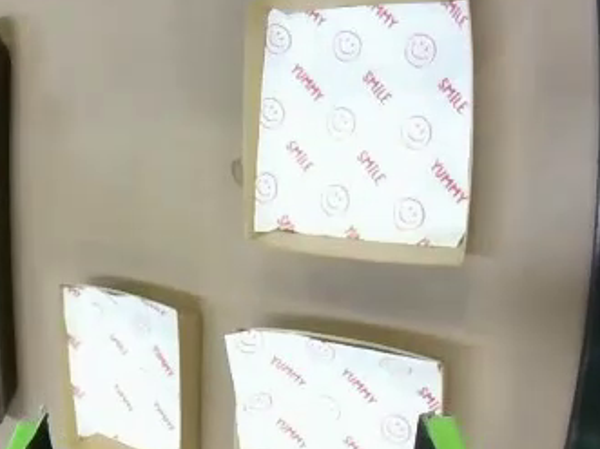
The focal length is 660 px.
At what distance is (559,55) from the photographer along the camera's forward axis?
0.996ft

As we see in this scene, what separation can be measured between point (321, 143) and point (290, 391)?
0.490 ft

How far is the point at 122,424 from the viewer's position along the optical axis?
19.50 inches

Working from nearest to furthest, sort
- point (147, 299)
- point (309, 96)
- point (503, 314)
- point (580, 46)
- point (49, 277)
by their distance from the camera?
point (580, 46)
point (503, 314)
point (309, 96)
point (147, 299)
point (49, 277)

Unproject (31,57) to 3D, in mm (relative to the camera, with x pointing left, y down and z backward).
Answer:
(231, -150, -529)

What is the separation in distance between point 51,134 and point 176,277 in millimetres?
179

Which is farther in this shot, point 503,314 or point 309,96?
point 309,96

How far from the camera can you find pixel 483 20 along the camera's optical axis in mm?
323

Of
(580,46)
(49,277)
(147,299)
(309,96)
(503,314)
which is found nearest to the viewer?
(580,46)

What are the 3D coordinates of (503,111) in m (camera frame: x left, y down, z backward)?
(-0.104, -0.058, -0.323)

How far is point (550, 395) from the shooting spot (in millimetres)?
317

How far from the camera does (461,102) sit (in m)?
0.331

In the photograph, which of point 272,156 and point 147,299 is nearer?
point 272,156

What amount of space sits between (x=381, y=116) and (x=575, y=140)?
0.107m

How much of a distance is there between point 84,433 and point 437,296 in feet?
1.082

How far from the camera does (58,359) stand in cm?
53.8

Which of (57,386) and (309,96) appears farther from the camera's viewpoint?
(57,386)

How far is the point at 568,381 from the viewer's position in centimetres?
31.2

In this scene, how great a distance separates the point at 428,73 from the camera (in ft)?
1.115

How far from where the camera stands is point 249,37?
389 millimetres

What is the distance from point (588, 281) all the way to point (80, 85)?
39.3cm

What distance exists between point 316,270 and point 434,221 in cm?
8.2

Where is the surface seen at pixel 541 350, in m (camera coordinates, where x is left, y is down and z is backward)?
(-0.125, 0.063, -0.320)
